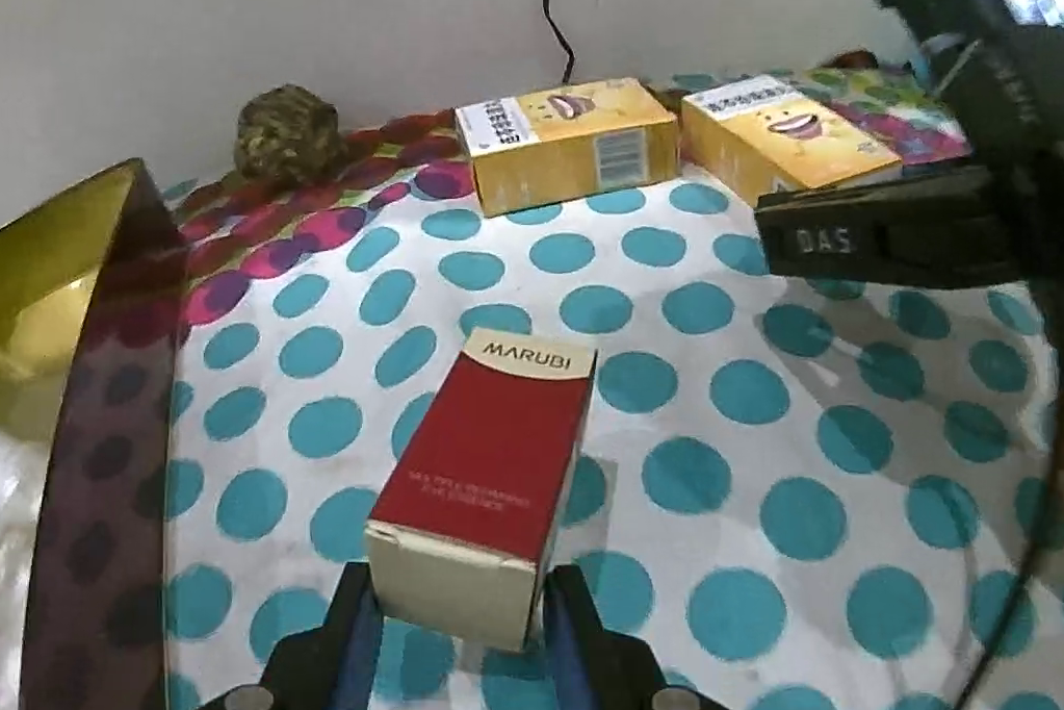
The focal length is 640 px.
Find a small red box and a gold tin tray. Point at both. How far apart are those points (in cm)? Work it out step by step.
Small red box: pixel (462, 525), depth ≈ 9.6 cm
Gold tin tray: pixel (46, 332), depth ≈ 26.7 cm
Gap in the image plane ≈ 21.4 cm
Depth gap = 26.7 - 9.6 = 17.1 cm
Straight-line distance = √(gap in the image plane² + depth gap²) = √(21.4² + 17.1²) = 27.4 cm
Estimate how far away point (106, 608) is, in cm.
13.6
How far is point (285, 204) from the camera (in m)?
0.294
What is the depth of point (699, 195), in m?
0.237
